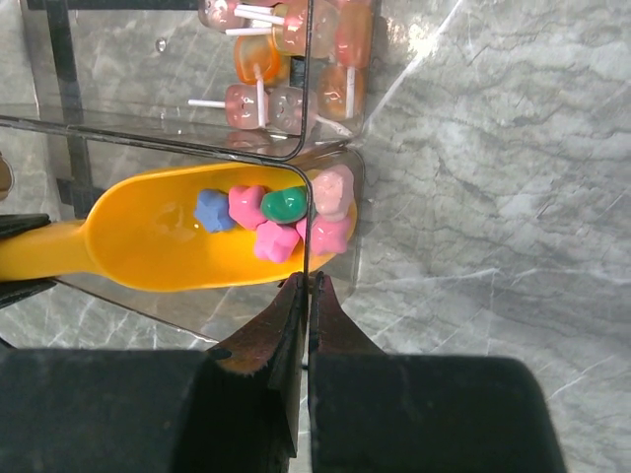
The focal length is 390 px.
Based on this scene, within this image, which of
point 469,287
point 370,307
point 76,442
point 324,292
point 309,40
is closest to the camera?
point 76,442

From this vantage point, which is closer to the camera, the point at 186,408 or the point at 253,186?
the point at 186,408

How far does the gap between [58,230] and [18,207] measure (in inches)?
6.54

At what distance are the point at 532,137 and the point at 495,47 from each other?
0.036 m

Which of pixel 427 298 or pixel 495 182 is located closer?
pixel 495 182

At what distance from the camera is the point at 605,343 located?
155 mm

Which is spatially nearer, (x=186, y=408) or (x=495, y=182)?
(x=186, y=408)

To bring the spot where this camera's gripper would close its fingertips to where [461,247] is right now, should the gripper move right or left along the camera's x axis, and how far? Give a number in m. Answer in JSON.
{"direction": "right", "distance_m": 0.065}

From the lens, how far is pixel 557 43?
0.133 m

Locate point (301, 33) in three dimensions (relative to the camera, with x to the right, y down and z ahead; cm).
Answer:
(-0.9, -7.9, 15.2)

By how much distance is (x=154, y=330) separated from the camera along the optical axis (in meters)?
0.272

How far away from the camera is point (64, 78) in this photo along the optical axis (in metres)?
0.234

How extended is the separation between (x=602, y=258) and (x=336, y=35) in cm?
13.4

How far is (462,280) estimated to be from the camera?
0.172m

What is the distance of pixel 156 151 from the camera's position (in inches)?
8.73

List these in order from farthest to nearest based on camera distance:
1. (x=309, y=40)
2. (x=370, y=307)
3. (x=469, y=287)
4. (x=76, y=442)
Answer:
(x=370, y=307) → (x=469, y=287) → (x=309, y=40) → (x=76, y=442)

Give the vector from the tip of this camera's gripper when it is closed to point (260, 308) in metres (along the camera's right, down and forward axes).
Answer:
(-0.031, 0.025, 0.077)

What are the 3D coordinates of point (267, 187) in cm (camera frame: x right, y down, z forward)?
(-2.6, -2.2, 18.0)

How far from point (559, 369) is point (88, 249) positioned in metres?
0.212

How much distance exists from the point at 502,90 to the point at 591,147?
38 millimetres

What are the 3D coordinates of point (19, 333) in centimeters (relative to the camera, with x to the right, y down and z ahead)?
(-28.2, 9.2, 35.6)

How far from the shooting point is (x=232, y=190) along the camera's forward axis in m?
0.181

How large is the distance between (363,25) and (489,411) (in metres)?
0.155

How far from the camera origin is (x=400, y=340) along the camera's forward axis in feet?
0.634

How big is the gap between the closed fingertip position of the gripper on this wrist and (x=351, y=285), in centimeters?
5.0

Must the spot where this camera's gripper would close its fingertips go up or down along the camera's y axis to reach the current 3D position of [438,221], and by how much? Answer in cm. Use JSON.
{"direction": "up", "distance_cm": 2.4}

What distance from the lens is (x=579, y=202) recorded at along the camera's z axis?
14.5 cm
